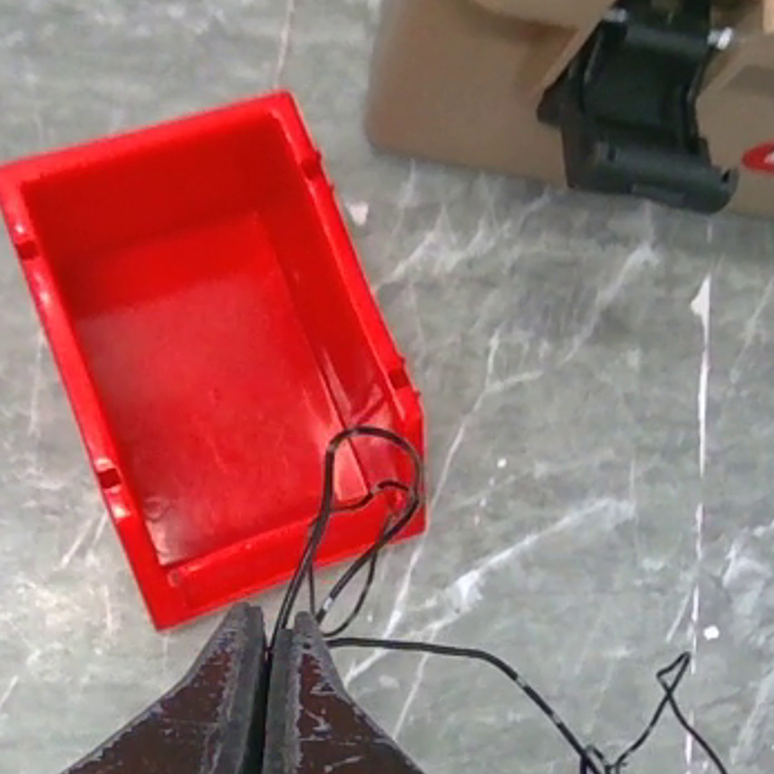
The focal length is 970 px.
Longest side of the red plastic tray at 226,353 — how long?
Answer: approx. 6.7 inches
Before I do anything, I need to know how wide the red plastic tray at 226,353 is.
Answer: approx. 4.6 inches
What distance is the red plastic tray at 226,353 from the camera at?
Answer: approx. 17.0 inches
